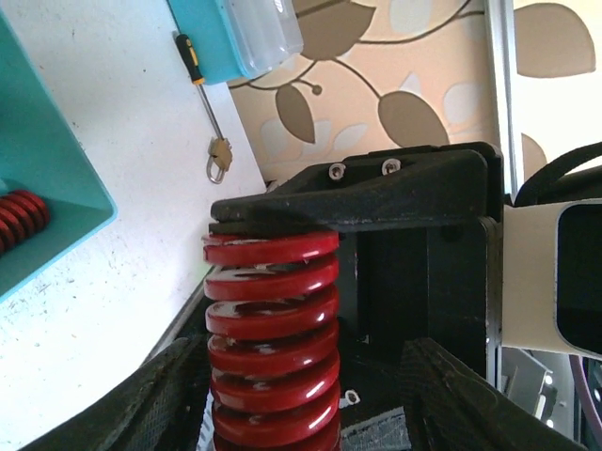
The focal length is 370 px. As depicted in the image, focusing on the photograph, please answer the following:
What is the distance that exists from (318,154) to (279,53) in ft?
0.70

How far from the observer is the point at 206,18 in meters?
0.46

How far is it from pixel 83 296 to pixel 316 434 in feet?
0.92

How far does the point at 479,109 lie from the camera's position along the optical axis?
0.57 meters

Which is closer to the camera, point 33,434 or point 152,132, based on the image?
point 33,434

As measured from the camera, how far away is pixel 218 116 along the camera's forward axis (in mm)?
539

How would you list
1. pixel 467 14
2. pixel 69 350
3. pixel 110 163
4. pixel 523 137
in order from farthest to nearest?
pixel 523 137 > pixel 467 14 > pixel 110 163 > pixel 69 350

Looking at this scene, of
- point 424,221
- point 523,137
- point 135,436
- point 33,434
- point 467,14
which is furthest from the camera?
point 523,137

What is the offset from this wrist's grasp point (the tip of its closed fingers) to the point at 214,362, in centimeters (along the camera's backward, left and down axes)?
(2.1, 1.9, -0.7)

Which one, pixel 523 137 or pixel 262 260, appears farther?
pixel 523 137

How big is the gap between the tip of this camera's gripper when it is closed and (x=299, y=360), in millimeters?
24

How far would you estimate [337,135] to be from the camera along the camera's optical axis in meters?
0.64

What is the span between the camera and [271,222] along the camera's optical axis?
7.3cm

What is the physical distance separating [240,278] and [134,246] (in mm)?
316

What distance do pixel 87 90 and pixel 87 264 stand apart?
0.517ft

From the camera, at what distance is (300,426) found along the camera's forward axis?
0.07 meters

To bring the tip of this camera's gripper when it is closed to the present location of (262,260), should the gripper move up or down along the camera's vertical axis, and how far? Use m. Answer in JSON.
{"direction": "up", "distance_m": 0.028}

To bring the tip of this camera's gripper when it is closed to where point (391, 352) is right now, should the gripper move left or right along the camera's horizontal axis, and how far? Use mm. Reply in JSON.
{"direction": "right", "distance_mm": 28}

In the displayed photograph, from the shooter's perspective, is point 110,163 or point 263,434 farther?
point 110,163

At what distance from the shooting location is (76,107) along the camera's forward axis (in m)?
0.31

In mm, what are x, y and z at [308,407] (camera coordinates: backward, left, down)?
(-75, 0, 36)

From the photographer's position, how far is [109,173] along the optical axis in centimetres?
33.5

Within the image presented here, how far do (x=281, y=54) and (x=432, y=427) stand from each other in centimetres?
50.3

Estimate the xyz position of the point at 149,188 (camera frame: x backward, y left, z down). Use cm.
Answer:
(-38.1, 16.5, -4.4)

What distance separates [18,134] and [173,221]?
0.19 m

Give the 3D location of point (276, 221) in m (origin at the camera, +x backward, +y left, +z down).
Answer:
(-0.074, 0.006, -0.002)

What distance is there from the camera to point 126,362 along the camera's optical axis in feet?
1.05
